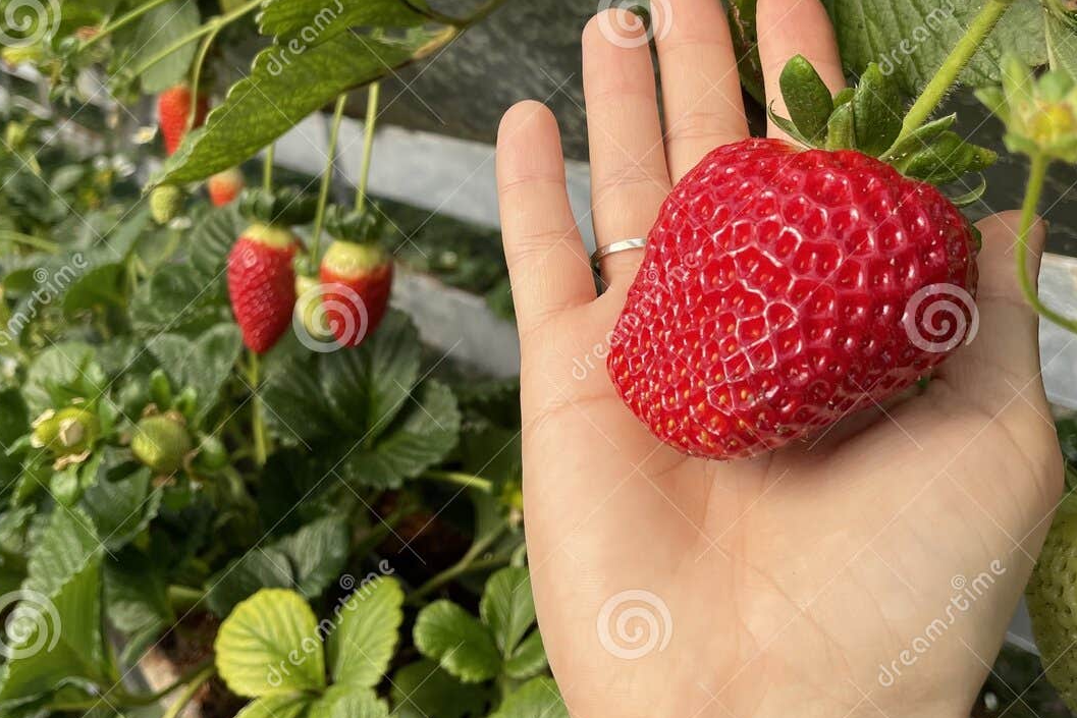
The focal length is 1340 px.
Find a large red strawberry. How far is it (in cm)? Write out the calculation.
Location: (789, 297)
Endpoints: (612, 380), (957, 212)
Size in the image = √((957 - 612)² + (380 - 212)²) = 384 px
Actual size ≈ 7.0 cm
Distance = focal length × actual size / size in the image = 1340 × 7.0 / 384 = 24.4 cm
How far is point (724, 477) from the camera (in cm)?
31.0
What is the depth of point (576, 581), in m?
0.31
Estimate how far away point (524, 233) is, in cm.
34.9
